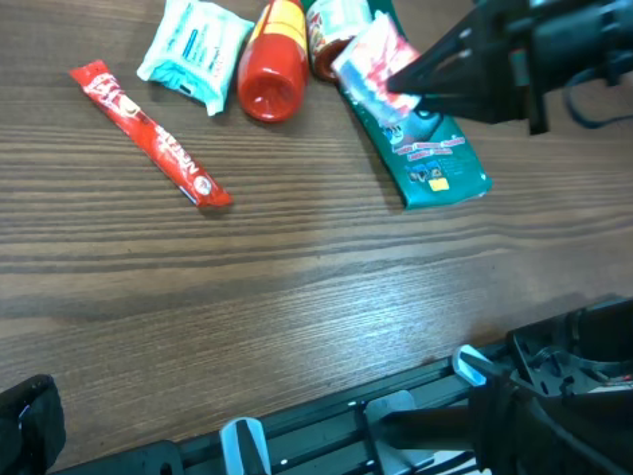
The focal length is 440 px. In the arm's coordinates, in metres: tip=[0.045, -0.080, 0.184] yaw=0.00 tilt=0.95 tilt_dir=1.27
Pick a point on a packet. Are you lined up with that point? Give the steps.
Packet: at (192, 54)
Going straight down, the gripper lands at: (143, 428)
Gap right in the image ≈ -0.001 m
Gap up in the image ≈ 0.279 m
Image right, in the arm's axes = (cos(yaw), sin(yaw)) = (cos(0.00), sin(0.00)) = (1.000, 0.000)
Image up, in the arm's axes = (-sin(yaw), cos(yaw)) = (0.000, 1.000)
Move = gap right × image right + gap up × image up = -0.001 × (1.000, 0.000) + 0.279 × (0.000, 1.000) = (-0.001, 0.279) m
Goal = tip + move = (0.045, -0.080) + (-0.001, 0.279) = (0.044, 0.199) m
Length of the move = √((-0.001)² + 0.279²) = 0.279 m
Lined up (within 0.02 m)? 0.279 ≥ 0.02, so no
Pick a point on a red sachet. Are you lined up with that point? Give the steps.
Red sachet: at (156, 141)
Going straight down, the gripper lands at: (143, 428)
Gap right in the image ≈ -0.017 m, ignoring height (the point only appears right of the landing spot because of the viewpoint)
Gap up in the image ≈ 0.199 m
Image right, in the arm's axes = (cos(yaw), sin(yaw)) = (cos(0.00), sin(0.00)) = (1.000, 0.000)
Image up, in the arm's axes = (-sin(yaw), cos(yaw)) = (0.000, 1.000)
Move = gap right × image right + gap up × image up = -0.017 × (1.000, 0.000) + 0.199 × (0.000, 1.000) = (-0.017, 0.199) m
Goal = tip + move = (0.045, -0.080) + (-0.017, 0.199) = (0.028, 0.119) m
Length of the move = √((-0.017)² + 0.199²) = 0.200 m
Lined up (within 0.02 m)? 0.200 ≥ 0.02, so no
